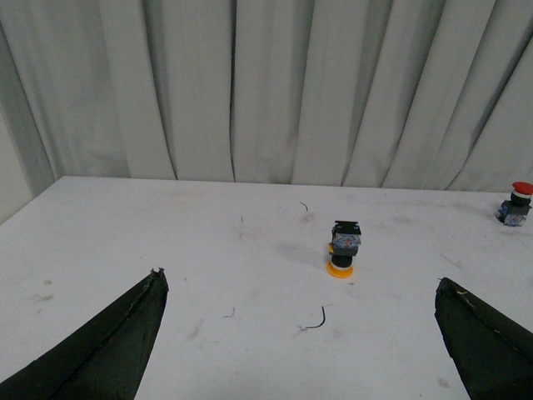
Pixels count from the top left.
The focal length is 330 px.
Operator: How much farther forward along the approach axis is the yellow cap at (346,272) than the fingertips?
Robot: About 28.1 cm.
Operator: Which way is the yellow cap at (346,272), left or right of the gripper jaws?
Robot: Pretty sure it's right.
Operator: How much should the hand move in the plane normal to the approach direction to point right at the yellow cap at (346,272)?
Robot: It's 10.4 cm to the right and 24.9 cm down.
